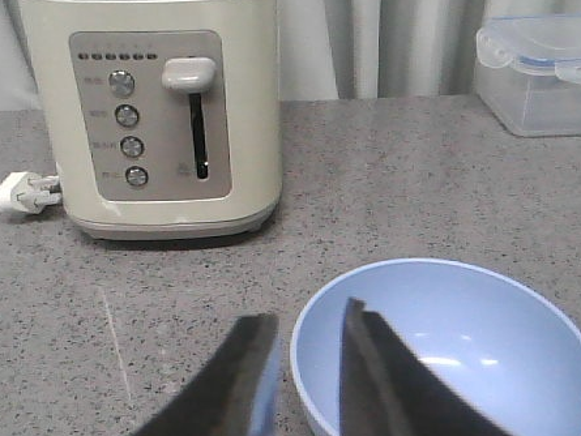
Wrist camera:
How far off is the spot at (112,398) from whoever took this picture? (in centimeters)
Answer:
Around 33.8 cm.
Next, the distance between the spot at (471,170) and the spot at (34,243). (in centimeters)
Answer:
It comes to 34.4 cm.
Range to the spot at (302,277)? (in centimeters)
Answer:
It's roughly 41.7 cm from the lens.
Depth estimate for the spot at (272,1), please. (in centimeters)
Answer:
I'd say 37.2 cm.
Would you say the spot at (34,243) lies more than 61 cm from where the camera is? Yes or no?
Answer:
No.
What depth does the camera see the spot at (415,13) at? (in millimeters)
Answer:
That's 638 mm.
